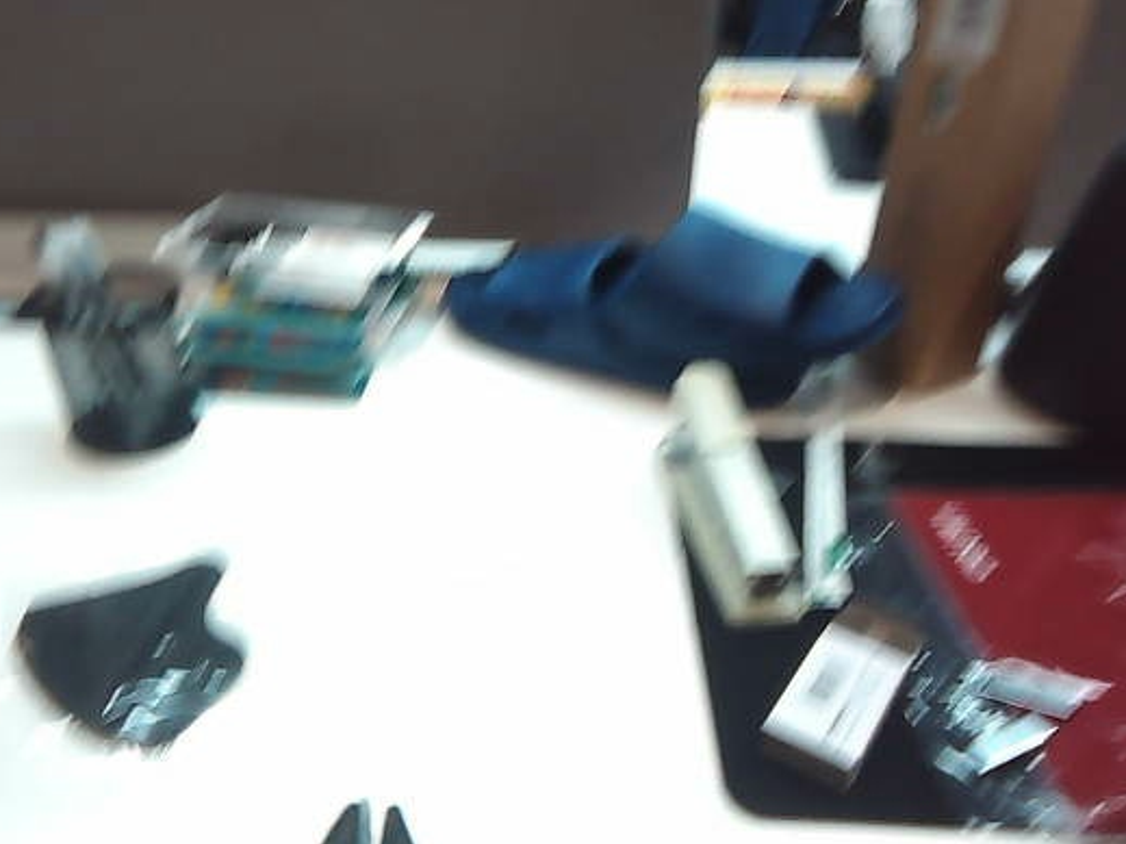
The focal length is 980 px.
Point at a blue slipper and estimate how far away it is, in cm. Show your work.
Pixel: (621, 309)
Opposite edges: (652, 385), (698, 207)
Span in pixels = sqrt((698 - 652)^2 + (385 - 207)^2) = 184 px
Real span ≈ 12.0 cm
Distance = focal length * real span / span in pixels = 980 * 12.0 / 184 = 63.9 cm
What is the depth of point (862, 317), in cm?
60.8
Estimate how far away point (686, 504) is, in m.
0.560
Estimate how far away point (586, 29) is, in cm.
73.1
